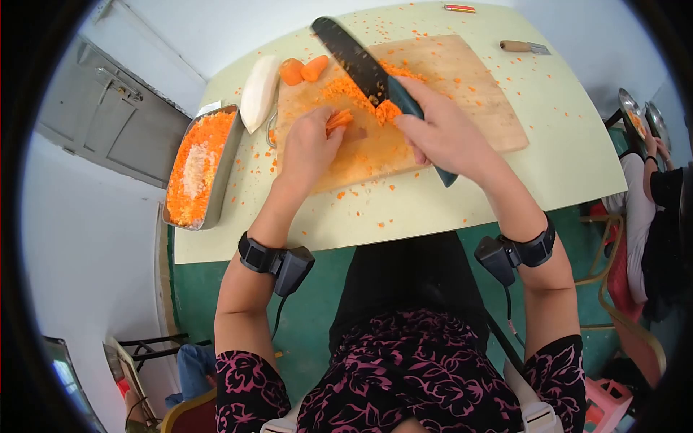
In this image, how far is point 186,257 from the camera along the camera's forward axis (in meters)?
0.360

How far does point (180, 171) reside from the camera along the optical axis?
0.363 metres

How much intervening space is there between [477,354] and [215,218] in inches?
18.08

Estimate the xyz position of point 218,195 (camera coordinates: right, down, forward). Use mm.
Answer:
(-252, -40, 336)

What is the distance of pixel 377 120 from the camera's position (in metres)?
0.292

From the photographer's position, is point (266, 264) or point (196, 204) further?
point (196, 204)

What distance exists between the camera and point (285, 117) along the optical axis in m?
0.335

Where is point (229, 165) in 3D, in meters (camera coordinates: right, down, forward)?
(-0.246, -0.099, 0.356)

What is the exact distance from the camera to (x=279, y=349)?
99.1cm

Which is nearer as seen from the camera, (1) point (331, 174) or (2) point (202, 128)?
(1) point (331, 174)

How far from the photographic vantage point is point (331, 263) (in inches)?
40.46

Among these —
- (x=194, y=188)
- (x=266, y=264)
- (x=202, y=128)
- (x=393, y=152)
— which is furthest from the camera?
(x=202, y=128)

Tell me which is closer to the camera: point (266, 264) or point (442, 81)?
point (266, 264)

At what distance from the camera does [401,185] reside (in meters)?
0.287

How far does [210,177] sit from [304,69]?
10.07 inches

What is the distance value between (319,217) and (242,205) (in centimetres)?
15.0

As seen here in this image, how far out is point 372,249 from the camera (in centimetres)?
55.3

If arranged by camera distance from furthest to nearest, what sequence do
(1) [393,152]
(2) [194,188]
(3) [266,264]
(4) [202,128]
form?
1. (4) [202,128]
2. (2) [194,188]
3. (1) [393,152]
4. (3) [266,264]

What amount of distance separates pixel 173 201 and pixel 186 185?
0.180 feet

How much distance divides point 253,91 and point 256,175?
6.38 inches

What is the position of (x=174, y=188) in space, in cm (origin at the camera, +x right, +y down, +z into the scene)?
(-40.7, -6.5, 35.4)

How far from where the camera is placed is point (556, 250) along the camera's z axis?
18.5cm

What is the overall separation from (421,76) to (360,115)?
0.123 metres
